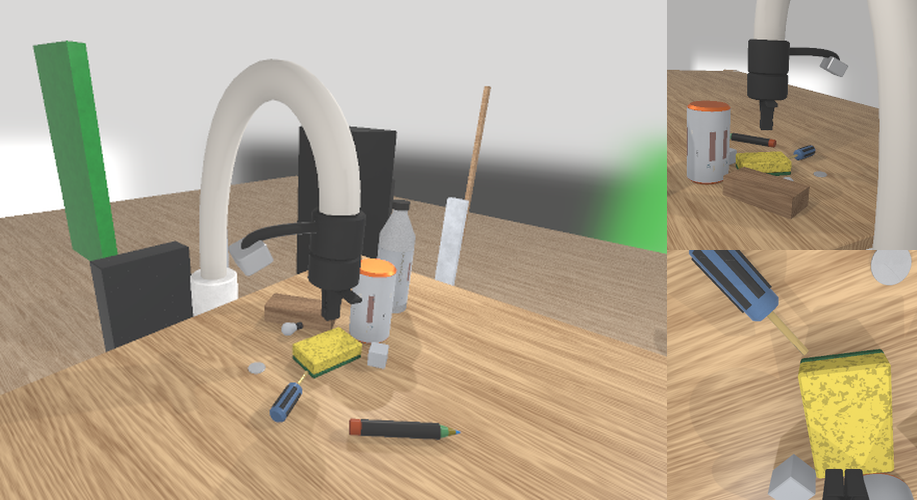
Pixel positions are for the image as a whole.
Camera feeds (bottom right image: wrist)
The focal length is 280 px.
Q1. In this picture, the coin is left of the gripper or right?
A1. right

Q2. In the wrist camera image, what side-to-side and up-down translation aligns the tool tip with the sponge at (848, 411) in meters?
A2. 0.006 meters to the right, then 0.009 meters up

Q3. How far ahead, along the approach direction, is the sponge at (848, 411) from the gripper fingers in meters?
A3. 0.049 meters

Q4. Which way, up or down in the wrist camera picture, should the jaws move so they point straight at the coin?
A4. up

